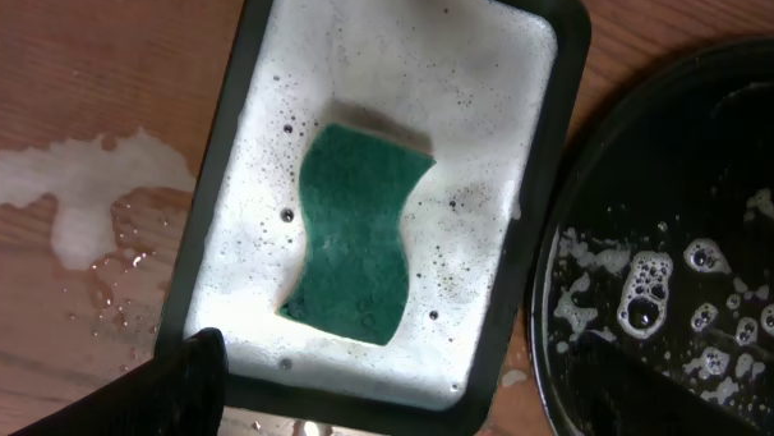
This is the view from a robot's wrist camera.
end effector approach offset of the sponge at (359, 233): 13.4 cm
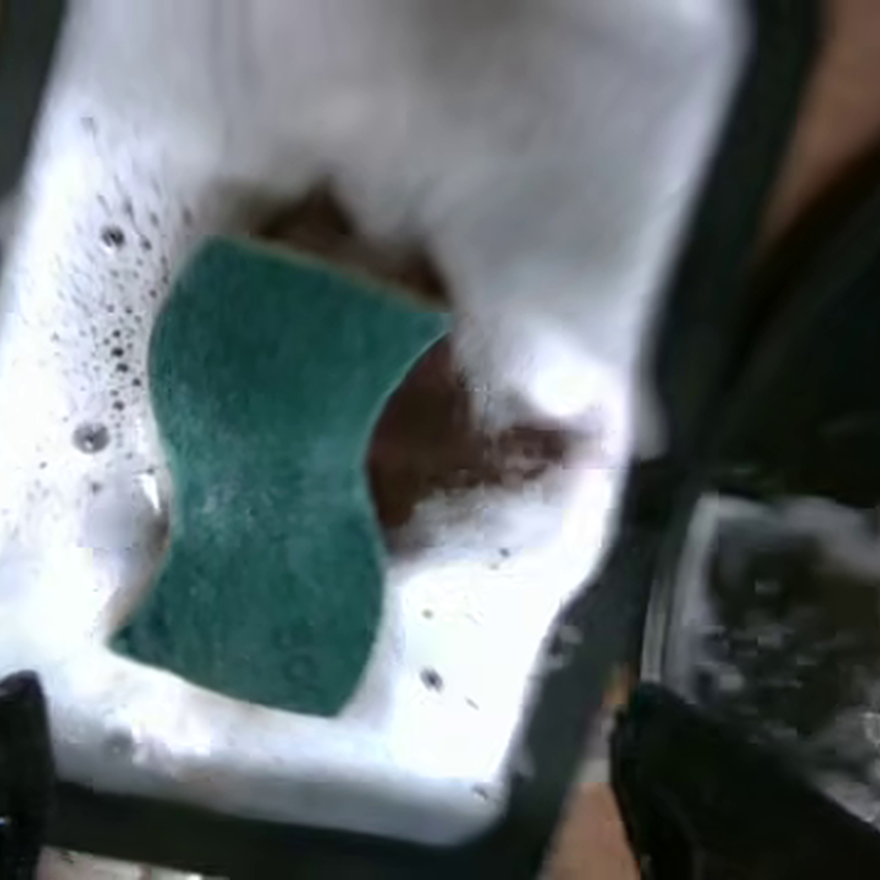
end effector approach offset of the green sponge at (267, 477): 11.0 cm
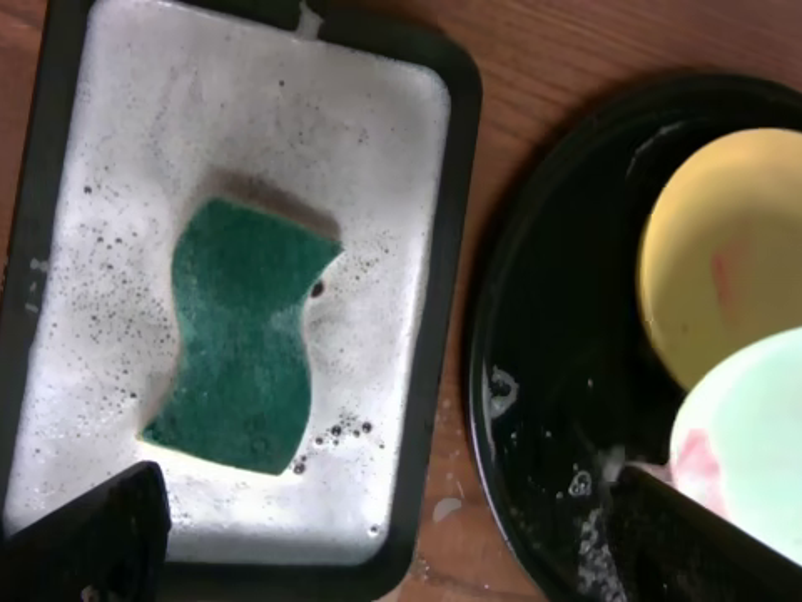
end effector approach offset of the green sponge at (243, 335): 14.4 cm
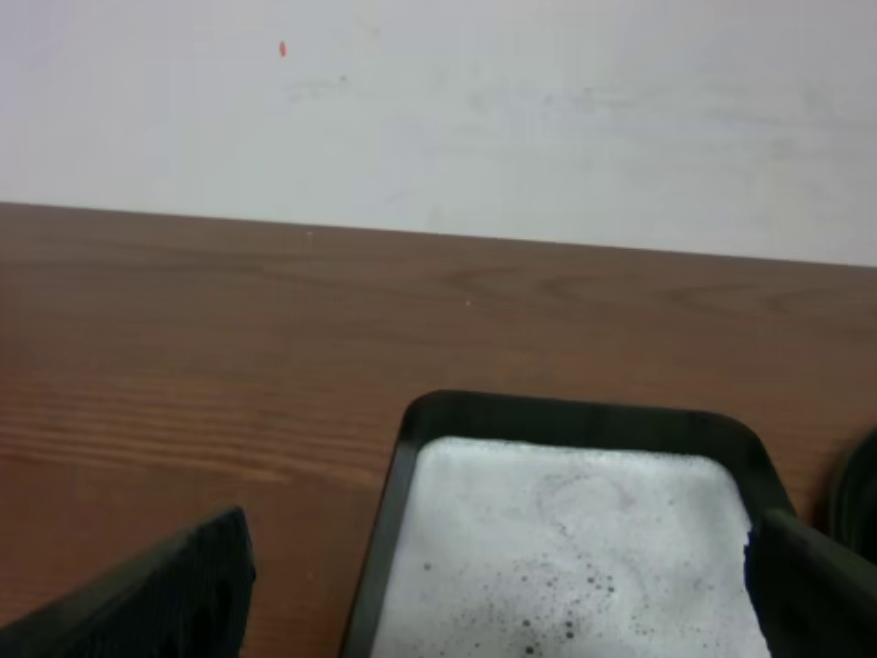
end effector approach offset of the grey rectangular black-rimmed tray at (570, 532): 13.9 cm
